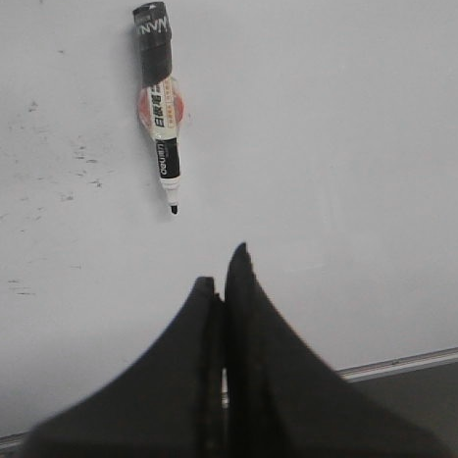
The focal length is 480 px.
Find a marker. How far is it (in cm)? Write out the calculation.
Location: (160, 105)
Edges: (138, 109), (183, 107)
Size in the image = sqrt((183 - 138)^2 + (109 - 107)^2) = 45 px
Physical size ≈ 2.9 cm
Distance = focal length * physical size / size in the image = 480 * 2.9 / 45 = 30.9 cm
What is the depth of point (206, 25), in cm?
31.2
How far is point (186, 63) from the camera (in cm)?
32.0
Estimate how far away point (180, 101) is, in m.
0.321
